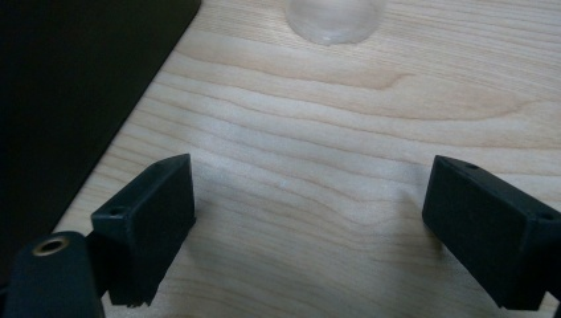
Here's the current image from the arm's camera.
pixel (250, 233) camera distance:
4 inches
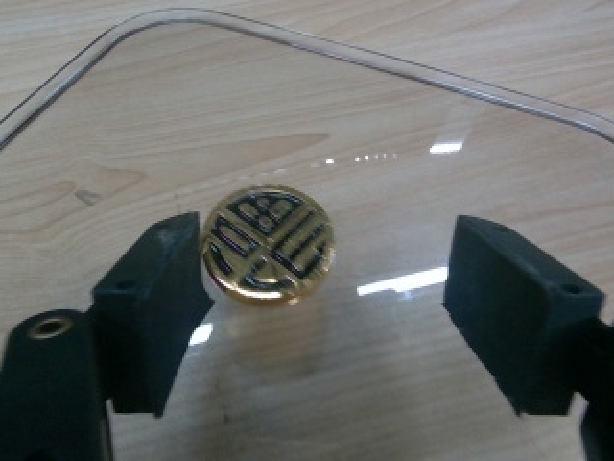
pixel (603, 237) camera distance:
6 inches
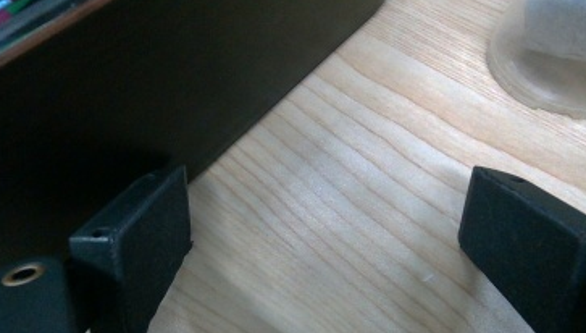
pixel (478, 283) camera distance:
4 inches
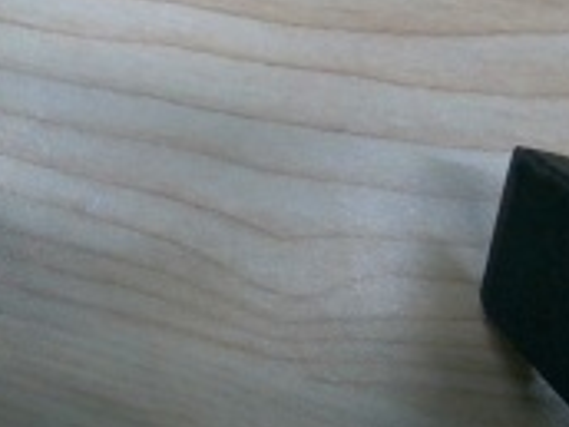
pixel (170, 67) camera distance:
5 inches
